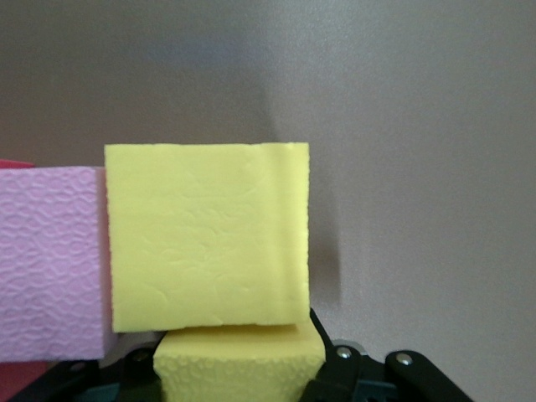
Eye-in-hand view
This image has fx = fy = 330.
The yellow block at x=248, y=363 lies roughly six centimetres from the fingertips.
